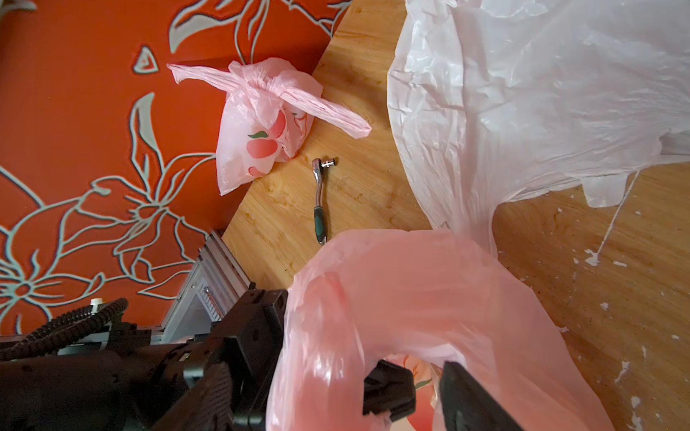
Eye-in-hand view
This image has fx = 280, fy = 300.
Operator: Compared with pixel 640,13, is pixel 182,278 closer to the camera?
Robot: no
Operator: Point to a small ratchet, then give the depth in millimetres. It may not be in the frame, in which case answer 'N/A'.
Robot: 318,208, 501mm
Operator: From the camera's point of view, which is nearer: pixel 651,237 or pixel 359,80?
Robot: pixel 651,237
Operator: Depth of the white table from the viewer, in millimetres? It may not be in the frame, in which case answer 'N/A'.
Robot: N/A
